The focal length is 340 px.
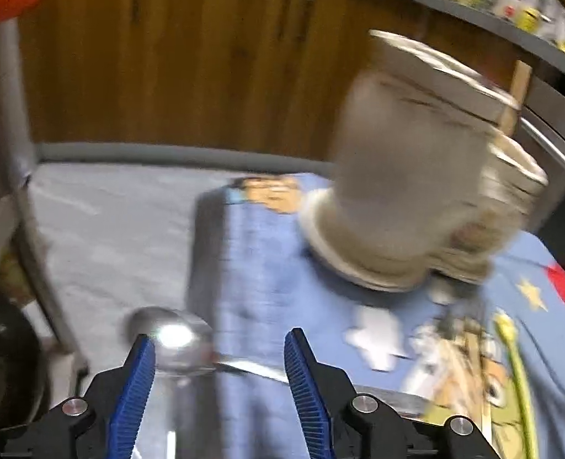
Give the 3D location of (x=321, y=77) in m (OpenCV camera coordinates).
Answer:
(0.136, -0.467, 0.975)

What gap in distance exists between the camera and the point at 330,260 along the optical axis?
209 mm

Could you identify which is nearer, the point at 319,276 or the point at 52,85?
the point at 319,276

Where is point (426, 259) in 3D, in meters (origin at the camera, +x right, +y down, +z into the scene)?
(0.107, 0.019, 0.234)

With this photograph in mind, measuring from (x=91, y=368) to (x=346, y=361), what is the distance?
612 millimetres

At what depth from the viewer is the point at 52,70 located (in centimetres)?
75.8

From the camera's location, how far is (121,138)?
990mm

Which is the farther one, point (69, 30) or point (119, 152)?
point (119, 152)

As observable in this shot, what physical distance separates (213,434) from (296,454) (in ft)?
0.141

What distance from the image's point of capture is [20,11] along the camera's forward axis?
0.463 m

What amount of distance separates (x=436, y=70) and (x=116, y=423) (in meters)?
0.174

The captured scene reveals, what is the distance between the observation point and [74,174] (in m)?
0.973

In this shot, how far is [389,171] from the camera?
0.544 ft

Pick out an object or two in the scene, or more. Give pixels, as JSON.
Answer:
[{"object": "metal spoon", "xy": [174, 340]}]

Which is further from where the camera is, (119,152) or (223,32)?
(119,152)

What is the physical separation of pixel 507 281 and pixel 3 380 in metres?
0.702

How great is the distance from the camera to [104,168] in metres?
1.029

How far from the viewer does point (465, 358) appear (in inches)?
8.18
